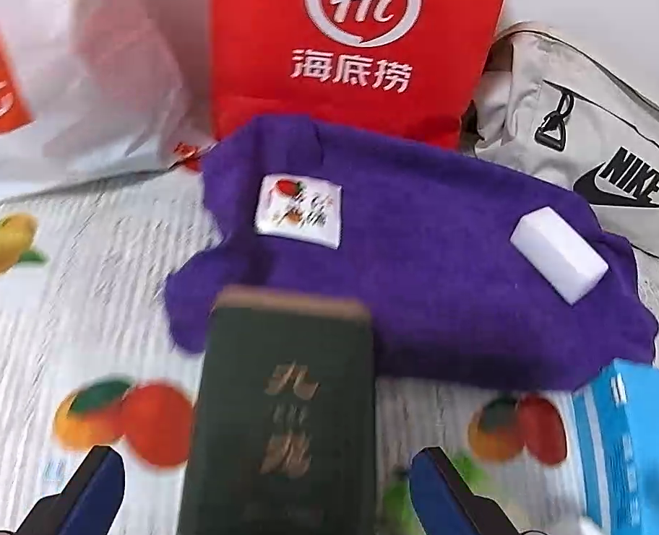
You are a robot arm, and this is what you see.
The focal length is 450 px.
How far off is the surface at (202,462) from whoever took this picture? Spell it out. Fifteen centimetres
Checking: how far is the surface at (558,30) from my camera right now? Spell it out. Thirty-five centimetres
Estimate the true distance between the surface at (537,166) and the surface at (186,102). Spell it out. Thirty-three centimetres
what depth is the surface at (581,494) at
Spell it out. Twenty-four centimetres
Any idea how far the surface at (202,462) is from the surface at (581,494)? Spell it out. Twenty-five centimetres
i need the depth for the surface at (537,166)
Spell it out. Forty centimetres
40 centimetres — is the surface at (467,53) closer than that to the camera? Yes
